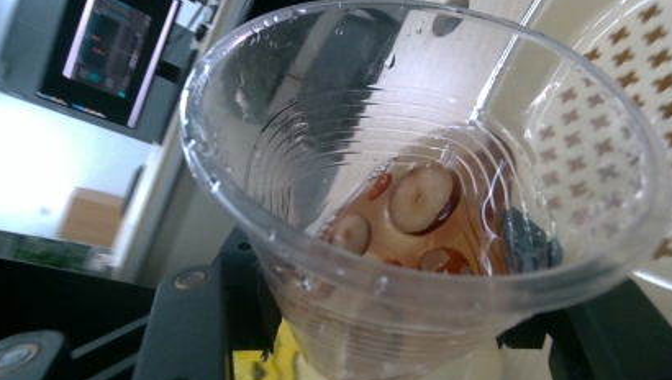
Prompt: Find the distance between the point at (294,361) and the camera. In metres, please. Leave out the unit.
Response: 0.309

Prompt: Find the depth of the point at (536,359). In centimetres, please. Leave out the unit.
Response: 22.6

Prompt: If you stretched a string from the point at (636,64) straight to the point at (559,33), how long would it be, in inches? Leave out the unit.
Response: 1.3

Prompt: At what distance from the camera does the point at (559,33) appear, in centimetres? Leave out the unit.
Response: 15.4

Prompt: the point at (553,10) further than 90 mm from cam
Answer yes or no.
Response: yes

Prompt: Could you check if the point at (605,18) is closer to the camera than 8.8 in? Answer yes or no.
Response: yes

